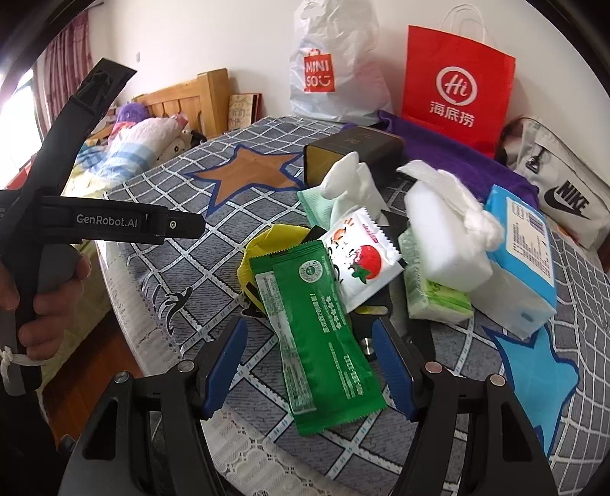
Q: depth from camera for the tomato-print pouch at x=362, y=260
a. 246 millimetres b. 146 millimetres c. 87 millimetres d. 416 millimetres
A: b
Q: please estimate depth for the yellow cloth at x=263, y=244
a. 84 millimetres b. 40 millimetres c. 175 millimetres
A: c
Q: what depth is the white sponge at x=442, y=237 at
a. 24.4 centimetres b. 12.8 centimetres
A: b
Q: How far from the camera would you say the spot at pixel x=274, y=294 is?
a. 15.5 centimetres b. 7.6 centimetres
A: a
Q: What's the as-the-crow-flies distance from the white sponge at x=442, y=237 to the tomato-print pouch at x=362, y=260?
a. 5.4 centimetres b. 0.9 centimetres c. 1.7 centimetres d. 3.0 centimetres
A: a
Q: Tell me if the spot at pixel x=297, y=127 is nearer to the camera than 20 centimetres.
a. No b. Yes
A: a
